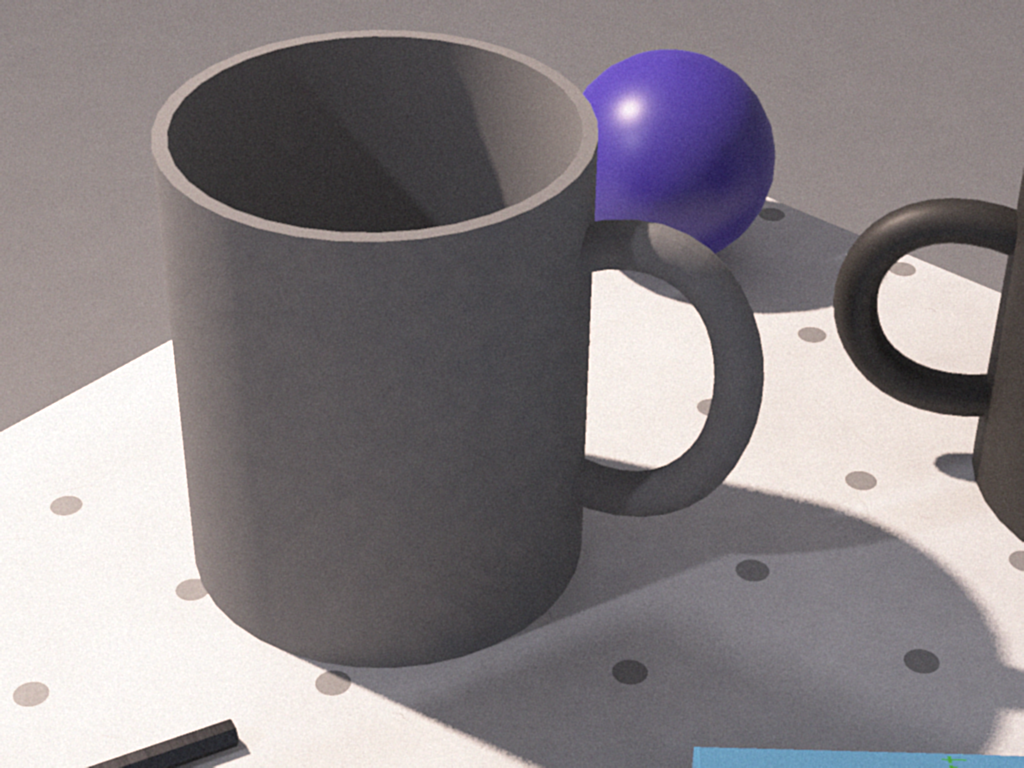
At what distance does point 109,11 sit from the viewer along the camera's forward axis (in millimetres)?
2831

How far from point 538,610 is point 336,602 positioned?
0.151 ft

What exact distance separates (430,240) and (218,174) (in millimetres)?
80

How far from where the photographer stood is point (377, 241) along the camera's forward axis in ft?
1.156

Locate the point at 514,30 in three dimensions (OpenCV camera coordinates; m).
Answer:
(0.003, -0.494, 2.795)

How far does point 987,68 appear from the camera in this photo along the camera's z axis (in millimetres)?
2715

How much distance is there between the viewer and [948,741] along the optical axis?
15.60 inches

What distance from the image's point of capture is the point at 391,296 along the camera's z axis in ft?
1.179

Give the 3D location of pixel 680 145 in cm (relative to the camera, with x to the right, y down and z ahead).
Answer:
(4.2, -6.0, 50.3)

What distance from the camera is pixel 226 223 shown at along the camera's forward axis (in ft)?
1.179

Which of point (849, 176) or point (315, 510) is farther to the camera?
point (849, 176)

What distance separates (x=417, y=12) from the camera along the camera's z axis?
2840mm

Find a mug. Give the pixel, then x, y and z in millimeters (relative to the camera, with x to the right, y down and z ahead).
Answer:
[406,352], at (-19, -6, 367)

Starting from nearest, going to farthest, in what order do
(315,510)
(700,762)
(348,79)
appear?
(700,762), (315,510), (348,79)

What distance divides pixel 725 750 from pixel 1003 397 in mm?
123

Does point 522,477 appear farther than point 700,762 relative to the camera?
Yes

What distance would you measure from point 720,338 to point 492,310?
0.048m

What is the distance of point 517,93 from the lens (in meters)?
0.416
